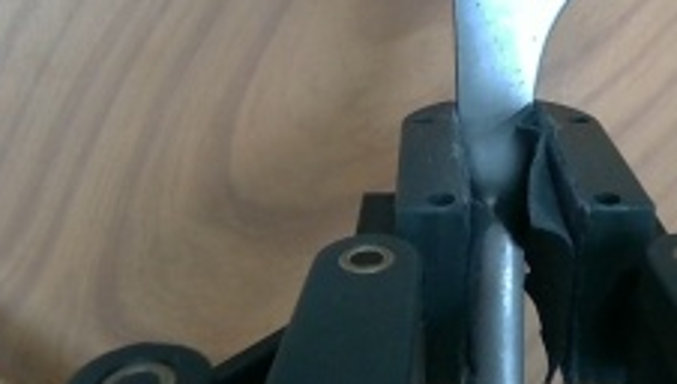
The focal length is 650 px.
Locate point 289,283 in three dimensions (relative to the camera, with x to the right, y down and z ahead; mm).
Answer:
(-9, 18, 132)

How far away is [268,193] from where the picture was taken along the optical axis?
0.428 feet

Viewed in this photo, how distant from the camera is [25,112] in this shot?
12.6 cm

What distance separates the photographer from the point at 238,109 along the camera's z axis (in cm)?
12.9

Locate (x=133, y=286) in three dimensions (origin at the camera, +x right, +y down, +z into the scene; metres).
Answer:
(-0.037, 0.018, 0.129)

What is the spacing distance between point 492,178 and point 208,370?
5.3 centimetres

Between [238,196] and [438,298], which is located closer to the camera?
[438,298]

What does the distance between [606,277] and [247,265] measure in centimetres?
7.4

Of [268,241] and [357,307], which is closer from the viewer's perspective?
[357,307]

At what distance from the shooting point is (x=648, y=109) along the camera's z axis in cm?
13.5

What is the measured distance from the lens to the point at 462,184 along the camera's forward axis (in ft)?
0.27

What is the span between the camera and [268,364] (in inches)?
2.96

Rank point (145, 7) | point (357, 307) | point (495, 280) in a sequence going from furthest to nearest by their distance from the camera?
point (145, 7)
point (495, 280)
point (357, 307)

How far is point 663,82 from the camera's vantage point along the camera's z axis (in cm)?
13.5

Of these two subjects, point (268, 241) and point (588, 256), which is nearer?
point (588, 256)

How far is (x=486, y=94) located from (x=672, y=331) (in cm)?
4.8

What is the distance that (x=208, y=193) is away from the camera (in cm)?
12.9

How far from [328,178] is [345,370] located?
0.07 meters

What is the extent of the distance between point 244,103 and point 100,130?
0.085 feet

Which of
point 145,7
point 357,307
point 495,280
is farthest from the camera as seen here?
point 145,7

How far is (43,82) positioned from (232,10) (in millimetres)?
35

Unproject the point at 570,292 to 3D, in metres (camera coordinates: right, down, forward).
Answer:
(0.029, 0.012, 0.077)

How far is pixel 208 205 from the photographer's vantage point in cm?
13.0
